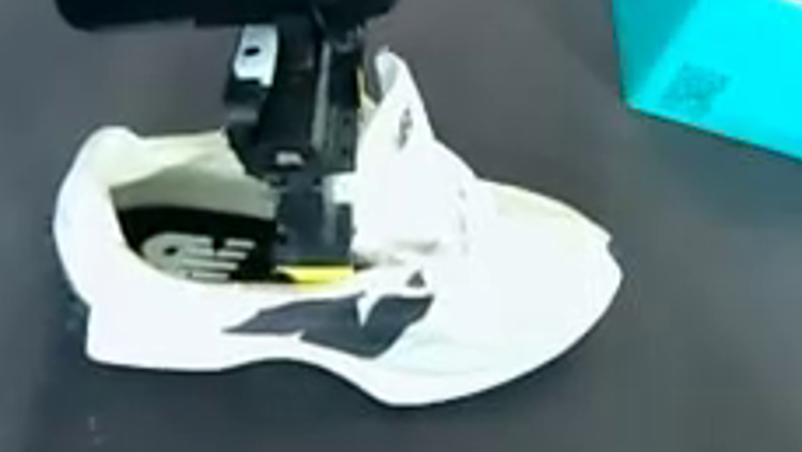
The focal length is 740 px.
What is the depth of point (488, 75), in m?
0.501
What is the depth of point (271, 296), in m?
0.310
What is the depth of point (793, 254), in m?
0.462
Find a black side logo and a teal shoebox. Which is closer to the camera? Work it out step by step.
Black side logo: at (358, 327), depth ≈ 33.5 cm
Teal shoebox: at (786, 19), depth ≈ 39.6 cm
Compare the depths: 33.5 < 39.6
Closer: black side logo
